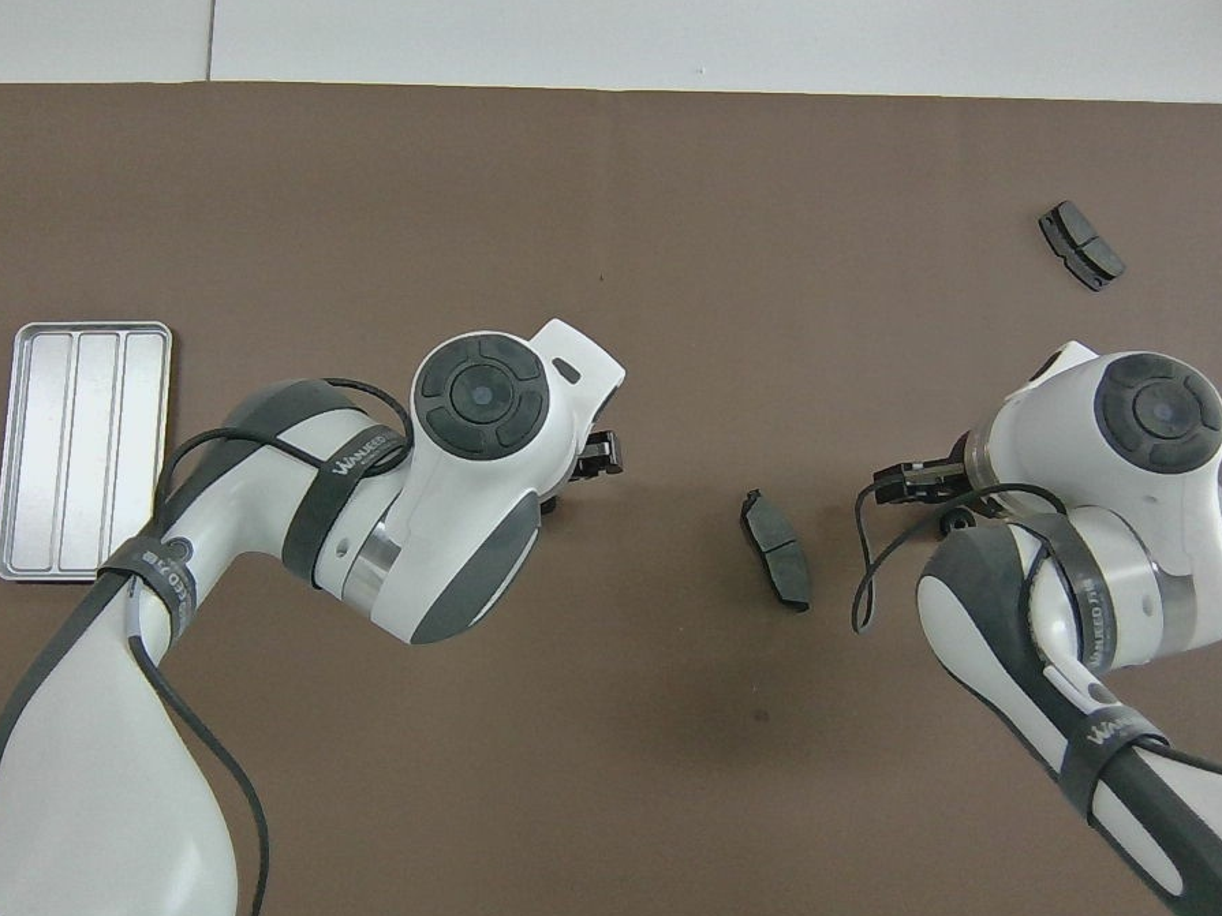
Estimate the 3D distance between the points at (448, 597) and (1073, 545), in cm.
35.4
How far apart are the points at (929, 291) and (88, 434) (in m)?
0.804
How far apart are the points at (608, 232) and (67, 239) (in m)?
0.520
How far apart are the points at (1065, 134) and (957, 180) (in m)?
0.119
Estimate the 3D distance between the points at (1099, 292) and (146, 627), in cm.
86.7
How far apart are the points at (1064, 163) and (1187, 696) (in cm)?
52.0
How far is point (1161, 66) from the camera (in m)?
0.941
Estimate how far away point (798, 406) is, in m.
0.890
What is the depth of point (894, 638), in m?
0.859
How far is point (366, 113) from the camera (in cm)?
92.7
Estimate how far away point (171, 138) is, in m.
0.924
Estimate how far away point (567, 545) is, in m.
0.865
